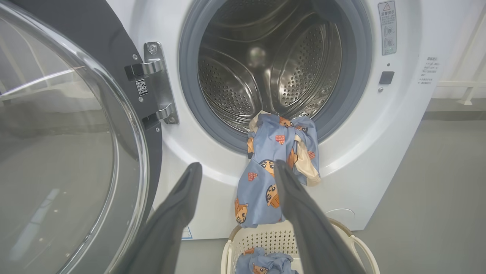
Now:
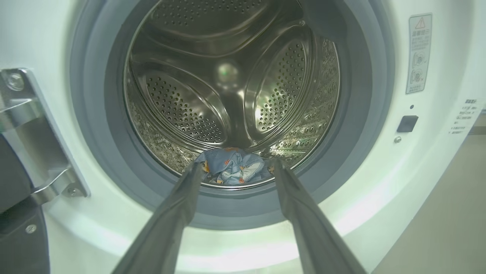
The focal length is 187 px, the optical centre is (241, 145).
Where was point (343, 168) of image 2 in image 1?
[341, 111]
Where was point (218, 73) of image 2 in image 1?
[250, 55]
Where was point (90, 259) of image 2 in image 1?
[174, 168]
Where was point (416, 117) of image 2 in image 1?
[392, 72]
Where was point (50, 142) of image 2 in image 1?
[164, 86]
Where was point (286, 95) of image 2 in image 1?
[306, 73]
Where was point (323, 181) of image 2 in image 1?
[327, 122]
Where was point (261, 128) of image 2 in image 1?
[284, 102]
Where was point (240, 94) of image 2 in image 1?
[267, 73]
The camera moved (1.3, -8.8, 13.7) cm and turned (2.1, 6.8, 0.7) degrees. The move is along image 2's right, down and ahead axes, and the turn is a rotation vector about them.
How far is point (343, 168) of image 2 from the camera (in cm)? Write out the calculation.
Same point in image 1: (341, 111)
Lens distortion: small
Corrected for the turn = (341, 111) rotated by (-2.1, -6.8, -0.7) degrees = (313, 119)
Shift in y = 119 - 168 = -49 px
Pixels from centre = 119 - 145 = -26 px
Depth = (focal length * move down - pixels from centre * move ahead) / shift = (187 * (-8.8) - (-26) * 13.7) / (-49) = (-1645.6 - (-356.2)) / (-49) = -1289.4 / (-49) = 26.3 cm
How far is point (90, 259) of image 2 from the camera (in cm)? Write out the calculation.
Same point in image 1: (174, 168)
Lens distortion: too large to triangulate
Estimated depth ≈ 24.1 cm
